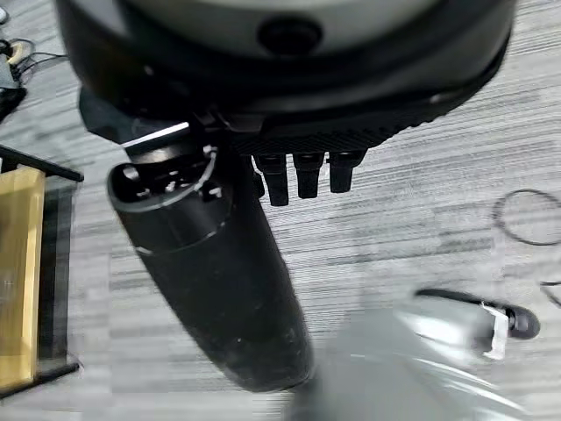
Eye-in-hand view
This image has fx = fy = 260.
Which is farther away in this picture, the surface at x=263, y=260 or the surface at x=537, y=22?
[A] the surface at x=263, y=260
[B] the surface at x=537, y=22
-> [B] the surface at x=537, y=22
distance from camera to the surface at x=209, y=336?
[A] 203 mm
[B] 322 mm
[C] 128 mm
[D] 81 mm
-> [D] 81 mm
Find the depth of the surface at x=179, y=374.
[A] 1355 mm
[B] 685 mm
-> [B] 685 mm
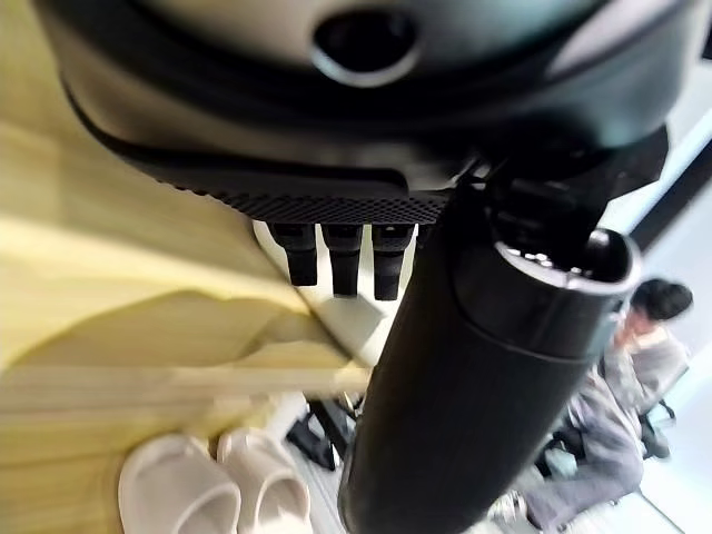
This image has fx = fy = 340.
Which is farther away in this picture, the surface at x=429, y=332 or the surface at x=345, y=472?
[A] the surface at x=429, y=332
[B] the surface at x=345, y=472
-> [B] the surface at x=345, y=472
distance from camera to the surface at x=41, y=38?
[A] 49 mm
[B] 194 mm
[C] 97 mm
-> [B] 194 mm
Find the depth of the surface at x=404, y=415.
[A] 72 mm
[B] 149 mm
-> [A] 72 mm
